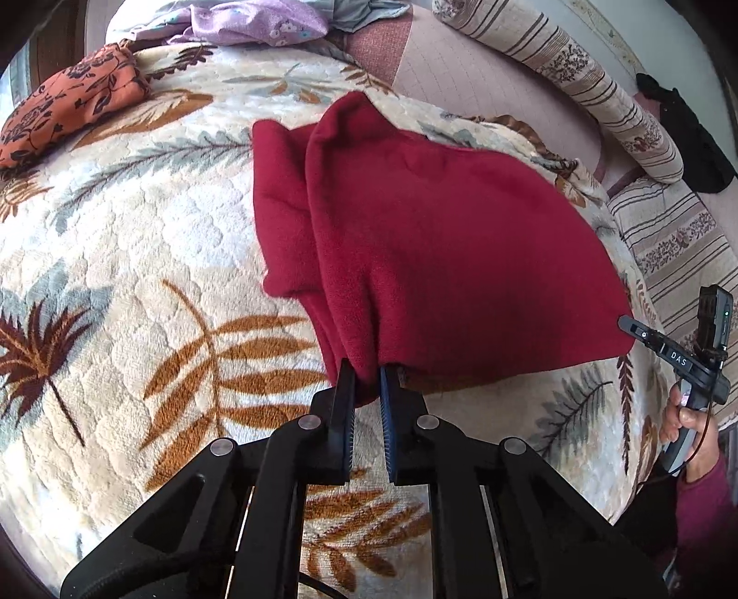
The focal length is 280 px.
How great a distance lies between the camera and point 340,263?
13.6 centimetres

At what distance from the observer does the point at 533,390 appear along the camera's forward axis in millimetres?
184

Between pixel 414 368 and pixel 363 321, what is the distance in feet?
0.114

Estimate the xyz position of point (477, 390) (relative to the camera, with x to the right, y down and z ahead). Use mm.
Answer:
(73, 57, 169)

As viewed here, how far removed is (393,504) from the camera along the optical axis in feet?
0.379

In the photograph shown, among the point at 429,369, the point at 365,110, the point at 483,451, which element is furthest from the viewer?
the point at 365,110

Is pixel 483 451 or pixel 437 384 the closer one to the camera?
pixel 483 451

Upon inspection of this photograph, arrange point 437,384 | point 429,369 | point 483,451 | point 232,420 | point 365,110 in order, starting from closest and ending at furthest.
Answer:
1. point 483,451
2. point 232,420
3. point 429,369
4. point 437,384
5. point 365,110

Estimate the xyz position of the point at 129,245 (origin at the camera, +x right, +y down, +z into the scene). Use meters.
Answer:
(-0.149, -0.035, 0.131)

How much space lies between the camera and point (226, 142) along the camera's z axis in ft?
0.654

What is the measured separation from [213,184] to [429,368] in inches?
7.56

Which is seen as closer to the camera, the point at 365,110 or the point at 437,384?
the point at 437,384

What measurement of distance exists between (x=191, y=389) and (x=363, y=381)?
0.081 metres

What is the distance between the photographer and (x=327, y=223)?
147 mm

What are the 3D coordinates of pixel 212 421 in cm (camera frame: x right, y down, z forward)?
(-6.9, 5.5, 10.8)

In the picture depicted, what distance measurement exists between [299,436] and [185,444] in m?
0.072

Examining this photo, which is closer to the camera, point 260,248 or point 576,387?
point 260,248

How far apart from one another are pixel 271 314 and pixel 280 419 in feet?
0.182

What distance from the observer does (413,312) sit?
13.4cm

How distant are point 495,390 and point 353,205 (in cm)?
15.2

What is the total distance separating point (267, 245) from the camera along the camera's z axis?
0.473 feet

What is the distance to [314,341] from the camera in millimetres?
148

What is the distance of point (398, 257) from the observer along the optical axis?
149mm
